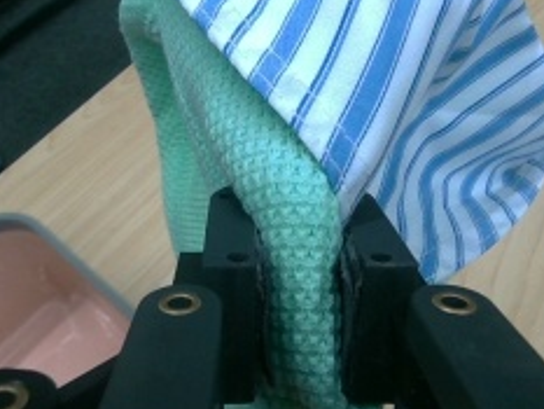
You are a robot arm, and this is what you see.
point (444, 372) vs point (40, 73) closest: Point (444, 372)
point (381, 361)-to-point (493, 80) depth gap: 2 inches
point (360, 389) observed depth: 3 inches
